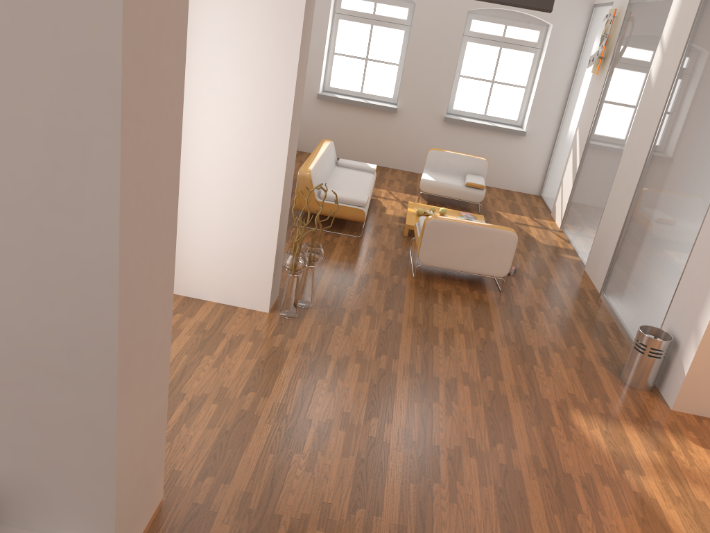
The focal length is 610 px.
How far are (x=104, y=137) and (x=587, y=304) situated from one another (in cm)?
543

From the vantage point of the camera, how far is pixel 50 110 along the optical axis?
6.09ft

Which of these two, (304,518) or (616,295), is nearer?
(304,518)

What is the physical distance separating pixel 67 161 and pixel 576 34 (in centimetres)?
916

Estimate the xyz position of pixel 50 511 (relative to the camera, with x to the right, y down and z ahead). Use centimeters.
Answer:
(-122, 98, 247)

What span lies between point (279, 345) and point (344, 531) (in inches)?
68.6

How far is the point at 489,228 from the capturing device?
19.3 feet

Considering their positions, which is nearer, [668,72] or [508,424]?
[508,424]

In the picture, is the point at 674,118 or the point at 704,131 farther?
the point at 674,118

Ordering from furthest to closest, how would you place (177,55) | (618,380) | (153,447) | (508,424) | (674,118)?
(674,118) → (618,380) → (508,424) → (153,447) → (177,55)

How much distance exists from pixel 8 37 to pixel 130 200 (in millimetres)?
570

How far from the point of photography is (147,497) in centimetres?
279

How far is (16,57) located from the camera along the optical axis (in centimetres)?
181

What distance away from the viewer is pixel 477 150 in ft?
33.3

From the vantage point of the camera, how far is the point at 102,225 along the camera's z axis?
6.48ft

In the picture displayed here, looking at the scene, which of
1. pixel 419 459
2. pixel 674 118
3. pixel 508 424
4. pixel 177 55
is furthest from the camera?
pixel 674 118

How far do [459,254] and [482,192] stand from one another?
2.80m

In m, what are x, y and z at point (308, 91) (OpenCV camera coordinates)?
(-0.76, -2.88, 10.14)

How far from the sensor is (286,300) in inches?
193

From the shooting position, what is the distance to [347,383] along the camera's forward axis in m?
4.22

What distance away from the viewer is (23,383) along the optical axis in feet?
7.37

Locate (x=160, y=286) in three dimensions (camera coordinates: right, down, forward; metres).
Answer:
(-0.77, 0.08, 2.44)

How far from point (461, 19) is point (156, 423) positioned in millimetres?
8495
